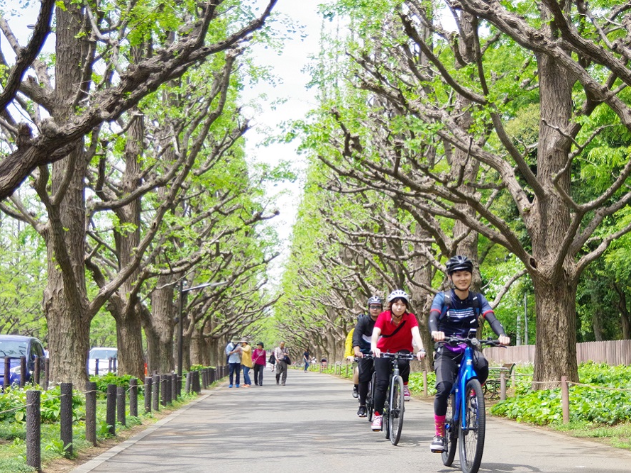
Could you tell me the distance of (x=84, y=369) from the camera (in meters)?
16.5

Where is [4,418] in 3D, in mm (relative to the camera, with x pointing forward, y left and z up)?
(12309, 4115, -2405)

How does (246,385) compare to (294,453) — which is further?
(246,385)

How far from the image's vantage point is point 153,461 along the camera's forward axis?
997cm

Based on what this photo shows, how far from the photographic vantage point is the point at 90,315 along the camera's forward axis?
17107 millimetres

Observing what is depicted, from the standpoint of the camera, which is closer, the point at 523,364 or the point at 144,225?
the point at 144,225

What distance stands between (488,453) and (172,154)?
18.5m

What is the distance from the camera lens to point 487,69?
21.3 metres

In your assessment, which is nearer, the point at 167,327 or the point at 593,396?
the point at 593,396

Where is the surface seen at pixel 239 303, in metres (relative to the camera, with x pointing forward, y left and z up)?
(75.16, 6.11, -5.37)

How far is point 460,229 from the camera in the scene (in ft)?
73.3

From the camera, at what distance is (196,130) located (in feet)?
80.8

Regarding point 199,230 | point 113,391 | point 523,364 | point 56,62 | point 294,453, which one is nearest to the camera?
point 294,453

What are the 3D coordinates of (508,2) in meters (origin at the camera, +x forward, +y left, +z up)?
(14.06, -2.89, 3.51)

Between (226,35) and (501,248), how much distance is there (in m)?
34.1

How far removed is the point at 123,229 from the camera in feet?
68.3

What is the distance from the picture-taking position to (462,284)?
338 inches

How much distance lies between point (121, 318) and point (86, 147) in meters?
6.76

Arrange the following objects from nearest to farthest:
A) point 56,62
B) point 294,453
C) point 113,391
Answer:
1. point 294,453
2. point 113,391
3. point 56,62

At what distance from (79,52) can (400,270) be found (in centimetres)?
1658

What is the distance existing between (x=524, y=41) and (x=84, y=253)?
9929mm

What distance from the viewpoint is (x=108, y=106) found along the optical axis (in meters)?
11.8

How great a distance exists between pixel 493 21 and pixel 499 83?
399cm
